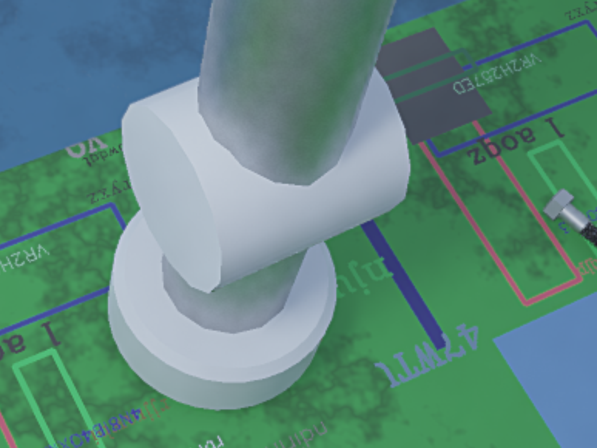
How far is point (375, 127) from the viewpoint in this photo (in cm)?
47.3

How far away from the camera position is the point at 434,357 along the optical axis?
601mm

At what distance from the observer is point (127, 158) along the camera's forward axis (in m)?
0.499

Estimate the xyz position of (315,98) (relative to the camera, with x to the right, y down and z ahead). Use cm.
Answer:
(0.5, -3.5, 42.4)

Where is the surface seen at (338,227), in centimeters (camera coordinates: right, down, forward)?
(1.3, 0.1, 48.4)

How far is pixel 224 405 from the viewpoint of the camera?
0.565m

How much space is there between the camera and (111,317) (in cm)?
57.0

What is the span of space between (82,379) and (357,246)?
129 mm

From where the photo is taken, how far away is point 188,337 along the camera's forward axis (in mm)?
547

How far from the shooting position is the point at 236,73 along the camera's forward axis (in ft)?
1.388

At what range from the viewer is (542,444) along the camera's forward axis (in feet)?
1.942

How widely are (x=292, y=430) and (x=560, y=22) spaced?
0.244 m
